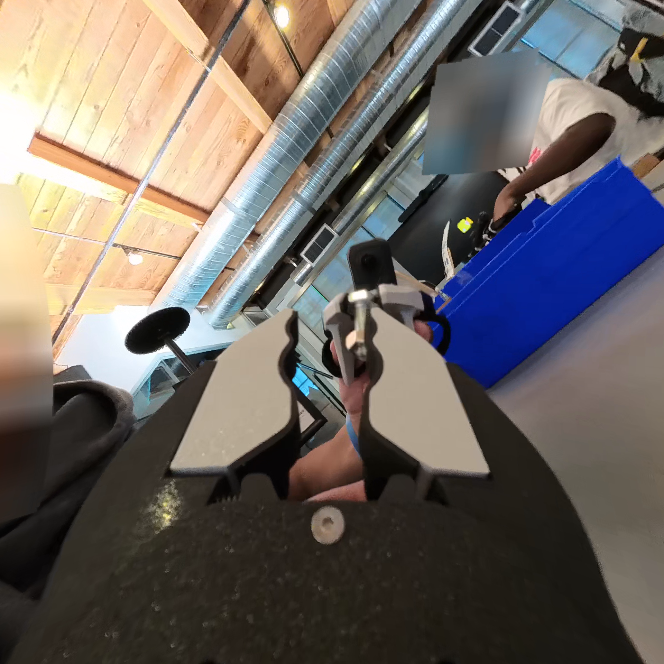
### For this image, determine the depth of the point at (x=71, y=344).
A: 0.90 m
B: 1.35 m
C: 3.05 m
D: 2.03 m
C

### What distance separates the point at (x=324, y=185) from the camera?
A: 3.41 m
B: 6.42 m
A

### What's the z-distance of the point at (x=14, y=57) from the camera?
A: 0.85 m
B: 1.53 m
B

